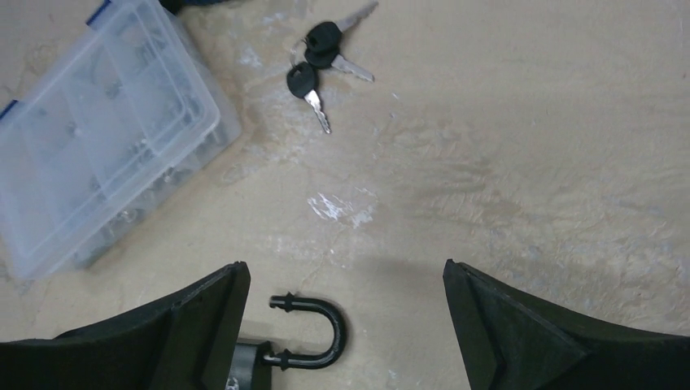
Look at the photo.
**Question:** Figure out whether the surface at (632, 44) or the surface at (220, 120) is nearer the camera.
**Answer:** the surface at (632, 44)

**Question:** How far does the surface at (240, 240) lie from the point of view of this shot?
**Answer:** 0.250 m

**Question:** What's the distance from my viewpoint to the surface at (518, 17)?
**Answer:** 0.206 m

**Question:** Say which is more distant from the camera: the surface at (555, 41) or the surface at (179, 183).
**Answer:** the surface at (179, 183)

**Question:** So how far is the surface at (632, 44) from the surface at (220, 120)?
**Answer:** 0.241 m

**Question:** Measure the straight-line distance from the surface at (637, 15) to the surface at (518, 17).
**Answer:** 0.058 m

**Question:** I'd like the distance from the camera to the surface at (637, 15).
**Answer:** 0.186 m

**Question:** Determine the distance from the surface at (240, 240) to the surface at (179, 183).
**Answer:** 0.069 m

